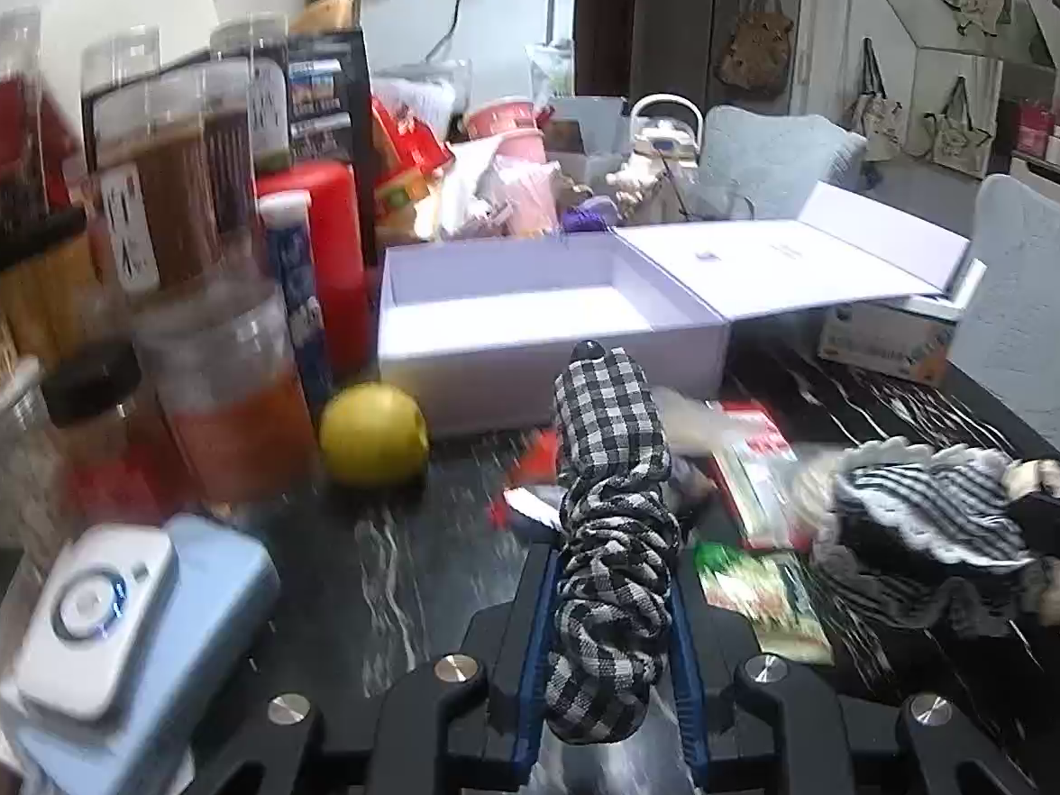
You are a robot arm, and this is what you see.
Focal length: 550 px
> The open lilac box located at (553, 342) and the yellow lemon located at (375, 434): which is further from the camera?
The open lilac box, it's more distant.
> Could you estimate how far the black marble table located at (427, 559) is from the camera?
Maybe 25cm.
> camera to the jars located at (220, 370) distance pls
Maybe 21cm.
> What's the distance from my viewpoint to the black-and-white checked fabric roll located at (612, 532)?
I'd say 10cm.
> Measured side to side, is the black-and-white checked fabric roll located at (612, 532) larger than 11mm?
Yep.
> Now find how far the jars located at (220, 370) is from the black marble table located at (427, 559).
About 14cm apart.
